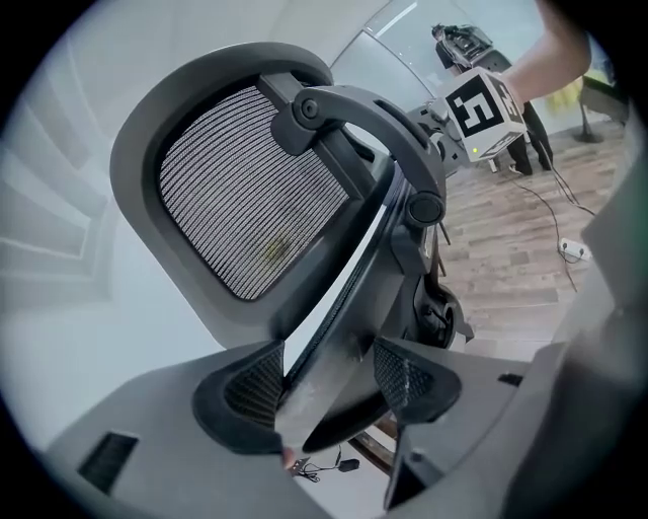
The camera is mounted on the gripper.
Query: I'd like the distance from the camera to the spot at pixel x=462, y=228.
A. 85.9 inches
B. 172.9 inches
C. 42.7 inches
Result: C. 42.7 inches
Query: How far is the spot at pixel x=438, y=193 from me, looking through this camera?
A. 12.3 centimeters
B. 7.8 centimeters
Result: B. 7.8 centimeters
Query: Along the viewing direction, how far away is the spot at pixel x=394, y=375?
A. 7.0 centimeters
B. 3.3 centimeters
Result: A. 7.0 centimeters
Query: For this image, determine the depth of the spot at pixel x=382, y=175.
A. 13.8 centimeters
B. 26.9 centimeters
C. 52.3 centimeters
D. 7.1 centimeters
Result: A. 13.8 centimeters
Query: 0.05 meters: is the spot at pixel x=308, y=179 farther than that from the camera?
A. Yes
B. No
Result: A. Yes
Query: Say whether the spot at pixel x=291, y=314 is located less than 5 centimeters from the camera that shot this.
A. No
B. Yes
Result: A. No
